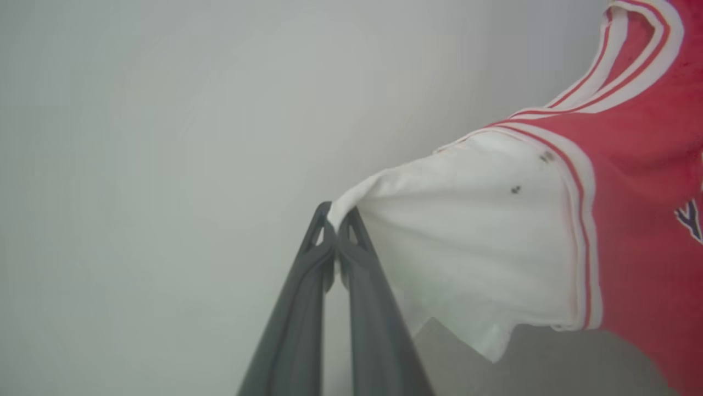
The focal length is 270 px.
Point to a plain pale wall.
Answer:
(164, 137)

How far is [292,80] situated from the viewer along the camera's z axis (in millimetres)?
355

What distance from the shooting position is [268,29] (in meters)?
0.322

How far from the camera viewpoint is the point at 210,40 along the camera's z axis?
30.0 cm

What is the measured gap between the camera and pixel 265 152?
1.192 ft
